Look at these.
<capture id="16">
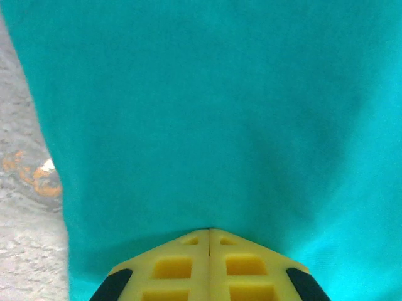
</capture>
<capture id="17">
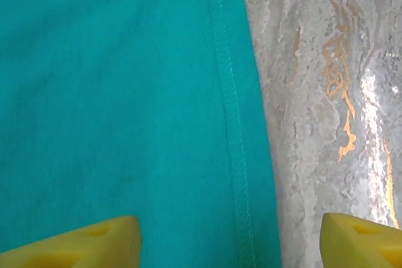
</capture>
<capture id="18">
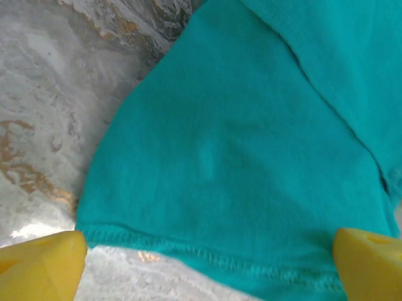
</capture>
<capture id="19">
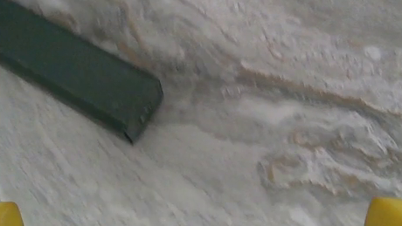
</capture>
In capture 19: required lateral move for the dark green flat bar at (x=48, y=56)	Left.
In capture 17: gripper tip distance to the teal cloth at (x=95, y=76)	10.1 centimeters.
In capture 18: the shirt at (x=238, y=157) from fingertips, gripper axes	Right: 1.4 centimeters, up: 2.2 centimeters and forward: 2.9 centimeters.
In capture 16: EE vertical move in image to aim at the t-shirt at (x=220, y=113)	Up.
